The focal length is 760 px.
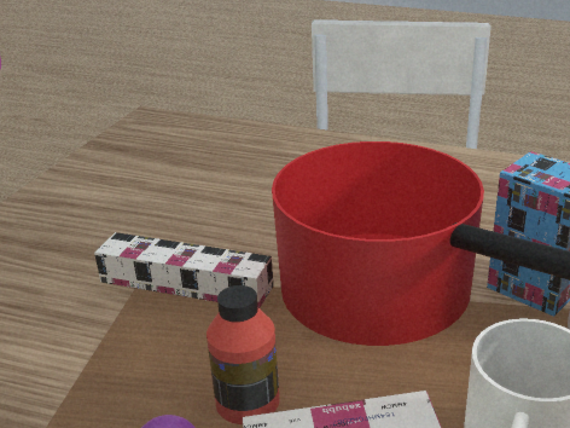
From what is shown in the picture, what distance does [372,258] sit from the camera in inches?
25.21

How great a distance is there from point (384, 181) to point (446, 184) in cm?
7.2

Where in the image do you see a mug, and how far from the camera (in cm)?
(542, 421), 50.0 cm

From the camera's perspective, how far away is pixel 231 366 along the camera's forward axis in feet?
1.93

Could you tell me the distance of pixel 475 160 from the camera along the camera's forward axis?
1014 millimetres

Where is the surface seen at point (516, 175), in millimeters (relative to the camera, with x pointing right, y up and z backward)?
(212, 35, -683)

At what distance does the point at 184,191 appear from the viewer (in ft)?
3.19

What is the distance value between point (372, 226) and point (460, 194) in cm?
12.3

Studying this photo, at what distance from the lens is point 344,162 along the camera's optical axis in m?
0.81

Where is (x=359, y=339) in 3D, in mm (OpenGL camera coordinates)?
(68, -114, -690)

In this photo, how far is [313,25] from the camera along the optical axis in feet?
5.94

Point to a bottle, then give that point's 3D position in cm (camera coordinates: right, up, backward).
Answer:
(243,357), at (-3.1, -10.9, -58.1)

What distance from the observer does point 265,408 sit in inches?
24.18

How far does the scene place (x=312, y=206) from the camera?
0.81m
